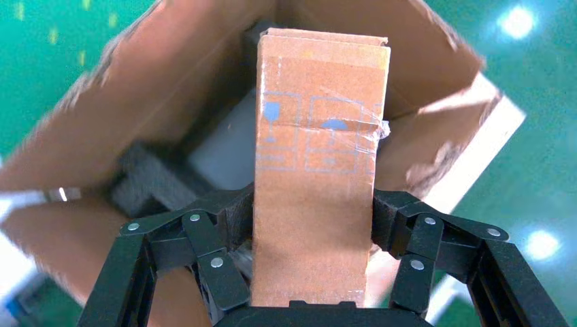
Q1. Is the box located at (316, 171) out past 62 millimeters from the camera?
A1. Yes.

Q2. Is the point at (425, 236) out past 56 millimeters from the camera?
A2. Yes.

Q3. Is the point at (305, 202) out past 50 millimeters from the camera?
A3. Yes.

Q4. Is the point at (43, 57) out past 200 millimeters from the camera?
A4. Yes.

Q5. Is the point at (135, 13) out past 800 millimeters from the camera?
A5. No.

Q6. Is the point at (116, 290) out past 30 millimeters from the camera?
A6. Yes.

